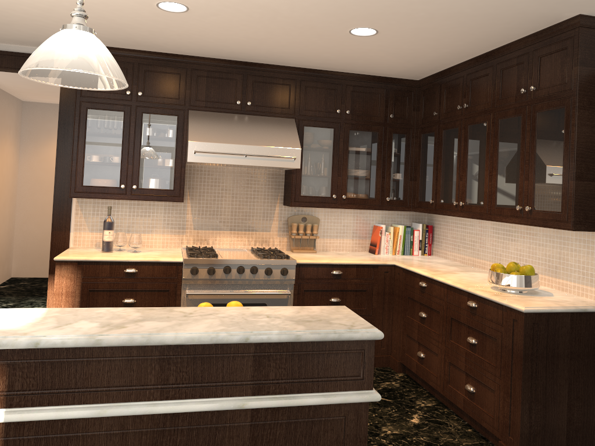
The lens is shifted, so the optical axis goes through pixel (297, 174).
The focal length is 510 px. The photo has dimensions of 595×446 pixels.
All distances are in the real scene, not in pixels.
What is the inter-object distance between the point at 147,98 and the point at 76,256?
1391 millimetres

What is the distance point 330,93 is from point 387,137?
2.24ft

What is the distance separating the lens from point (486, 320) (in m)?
3.19

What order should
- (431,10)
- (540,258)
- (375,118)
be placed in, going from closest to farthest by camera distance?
1. (431,10)
2. (540,258)
3. (375,118)

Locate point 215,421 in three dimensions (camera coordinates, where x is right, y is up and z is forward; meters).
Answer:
(-0.23, -0.69, 1.43)

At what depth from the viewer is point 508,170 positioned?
354cm

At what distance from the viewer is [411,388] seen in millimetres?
3980

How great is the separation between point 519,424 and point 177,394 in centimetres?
225

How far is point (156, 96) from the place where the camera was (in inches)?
170

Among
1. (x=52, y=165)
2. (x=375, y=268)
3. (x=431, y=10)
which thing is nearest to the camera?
(x=431, y=10)

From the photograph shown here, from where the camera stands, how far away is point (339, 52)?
4.04 m

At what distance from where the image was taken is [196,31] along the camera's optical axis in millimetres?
3662

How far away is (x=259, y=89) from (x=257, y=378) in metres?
3.35

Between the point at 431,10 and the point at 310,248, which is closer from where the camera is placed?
the point at 431,10

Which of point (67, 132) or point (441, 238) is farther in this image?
point (441, 238)

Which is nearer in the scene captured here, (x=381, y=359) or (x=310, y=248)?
(x=381, y=359)

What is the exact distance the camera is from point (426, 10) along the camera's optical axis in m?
3.03

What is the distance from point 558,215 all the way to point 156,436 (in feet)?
8.54

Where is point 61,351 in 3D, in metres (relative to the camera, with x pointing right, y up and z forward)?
(-0.62, -0.46, 1.34)

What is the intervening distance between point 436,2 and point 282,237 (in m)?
2.68

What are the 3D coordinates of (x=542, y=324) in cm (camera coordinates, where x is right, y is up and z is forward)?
(137, -84, 287)

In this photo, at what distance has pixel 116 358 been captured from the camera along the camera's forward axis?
1.37 metres

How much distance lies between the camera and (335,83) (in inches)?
185
